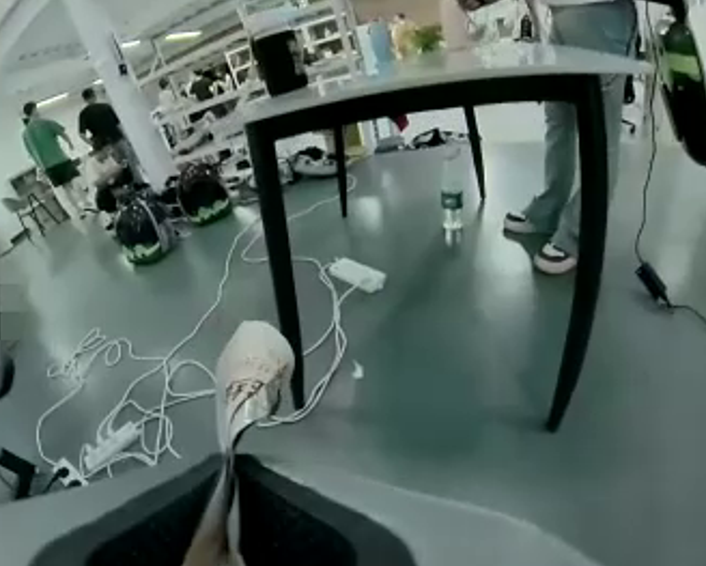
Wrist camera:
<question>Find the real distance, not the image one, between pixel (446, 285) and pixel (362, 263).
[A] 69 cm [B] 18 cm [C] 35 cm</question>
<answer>C</answer>
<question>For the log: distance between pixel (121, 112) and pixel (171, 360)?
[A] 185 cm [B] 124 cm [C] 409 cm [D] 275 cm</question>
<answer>D</answer>
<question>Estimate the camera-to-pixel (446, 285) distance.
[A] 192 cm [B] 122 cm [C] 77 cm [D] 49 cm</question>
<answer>B</answer>
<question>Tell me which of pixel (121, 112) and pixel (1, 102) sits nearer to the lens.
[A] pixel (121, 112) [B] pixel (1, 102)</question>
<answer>A</answer>
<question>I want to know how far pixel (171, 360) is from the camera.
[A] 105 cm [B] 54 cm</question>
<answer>A</answer>
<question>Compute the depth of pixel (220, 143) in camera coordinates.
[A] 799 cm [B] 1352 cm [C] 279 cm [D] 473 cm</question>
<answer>C</answer>
